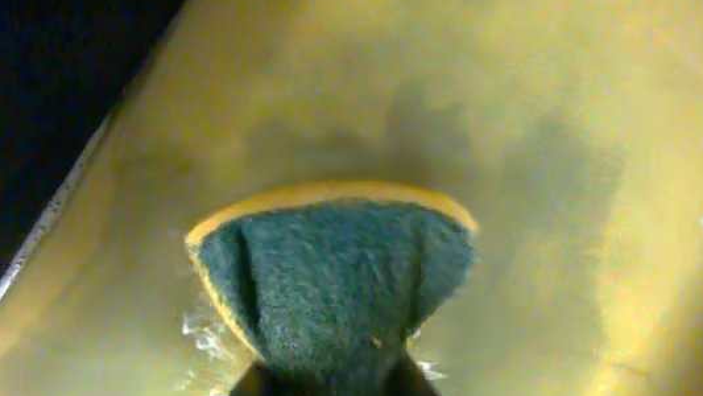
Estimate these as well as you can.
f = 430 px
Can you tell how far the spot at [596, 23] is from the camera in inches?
4.2 inches

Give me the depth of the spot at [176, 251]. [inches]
3.8 inches

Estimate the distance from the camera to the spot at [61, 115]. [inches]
3.5 inches

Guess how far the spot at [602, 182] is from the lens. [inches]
4.4 inches

